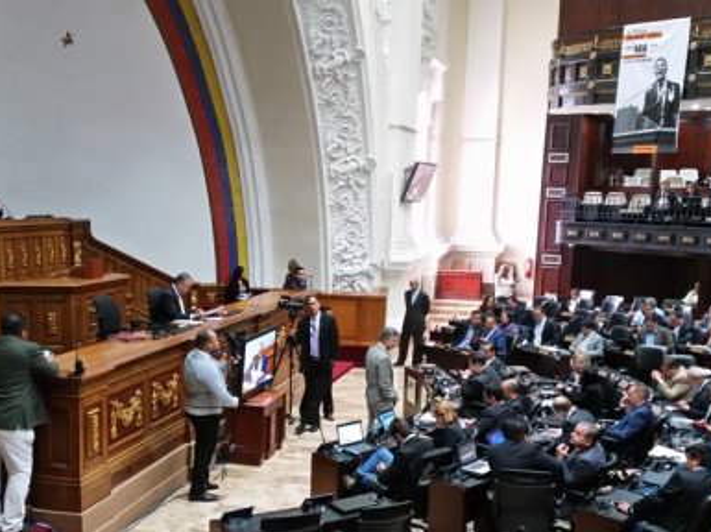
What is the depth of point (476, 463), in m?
8.172
